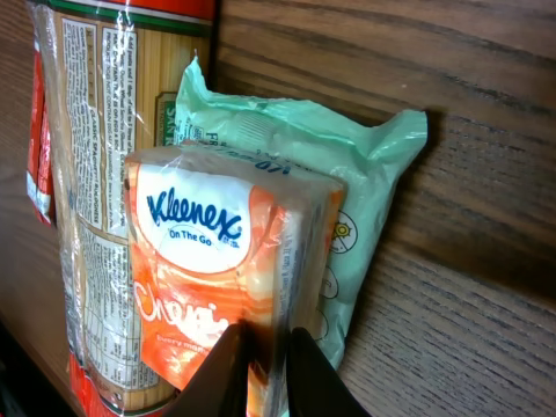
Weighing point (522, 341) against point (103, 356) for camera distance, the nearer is point (522, 341).
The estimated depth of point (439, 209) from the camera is 10.4 centimetres.
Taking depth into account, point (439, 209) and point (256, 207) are 5.4 centimetres apart.
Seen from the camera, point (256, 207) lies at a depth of 8.0 centimetres.
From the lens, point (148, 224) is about 9.5 centimetres away.
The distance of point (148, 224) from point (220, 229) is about 2.2 centimetres.
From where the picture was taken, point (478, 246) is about 10.0 centimetres away.
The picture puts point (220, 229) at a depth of 8.5 centimetres.
